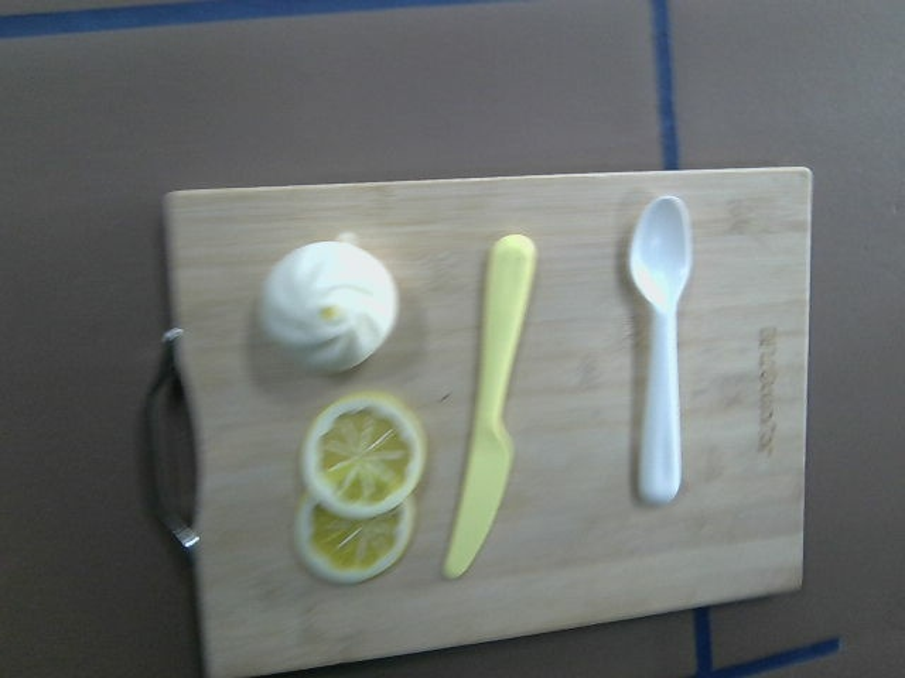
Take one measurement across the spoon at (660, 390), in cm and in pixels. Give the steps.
Actual size ≈ 14.6 cm
Edges: (660, 198), (660, 503)
Size in pixels = 503 - 198 = 305 px
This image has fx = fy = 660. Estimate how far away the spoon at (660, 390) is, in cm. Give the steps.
Depth = focal length × actual size / size in pixels = 660 × 14.6 / 305 = 31.6 cm
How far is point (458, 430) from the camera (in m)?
0.30
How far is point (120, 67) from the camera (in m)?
0.28
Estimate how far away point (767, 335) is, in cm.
32.6
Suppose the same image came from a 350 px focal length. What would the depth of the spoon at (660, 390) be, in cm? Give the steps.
Depth = focal length × actual size / size in pixels = 350 × 14.6 / 305 = 16.8 cm
